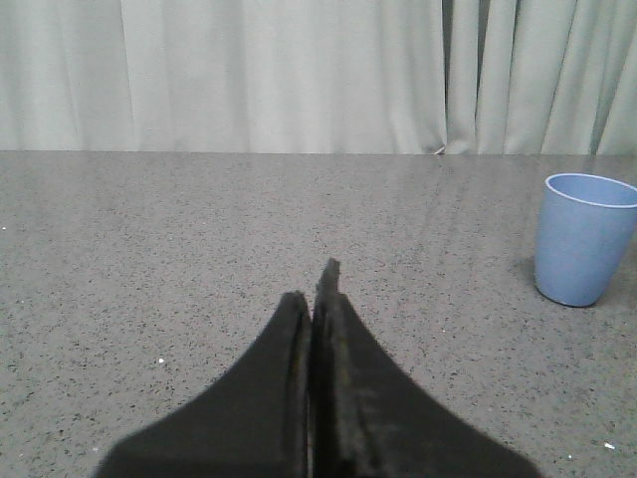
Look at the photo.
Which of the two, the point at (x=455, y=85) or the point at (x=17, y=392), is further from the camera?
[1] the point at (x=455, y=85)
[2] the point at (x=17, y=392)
1
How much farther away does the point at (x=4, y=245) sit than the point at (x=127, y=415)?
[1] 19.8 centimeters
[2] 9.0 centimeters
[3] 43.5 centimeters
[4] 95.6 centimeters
1
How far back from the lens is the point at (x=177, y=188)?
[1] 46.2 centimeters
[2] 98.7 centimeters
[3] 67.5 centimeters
3
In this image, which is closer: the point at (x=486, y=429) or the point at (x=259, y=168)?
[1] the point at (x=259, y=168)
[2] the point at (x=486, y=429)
2
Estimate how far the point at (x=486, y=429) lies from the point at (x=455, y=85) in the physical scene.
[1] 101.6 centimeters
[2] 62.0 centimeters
2
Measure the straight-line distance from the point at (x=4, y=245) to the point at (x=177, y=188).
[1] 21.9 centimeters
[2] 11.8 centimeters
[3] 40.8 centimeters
1
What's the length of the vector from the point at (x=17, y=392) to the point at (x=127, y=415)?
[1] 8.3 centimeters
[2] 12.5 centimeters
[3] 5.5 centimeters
1
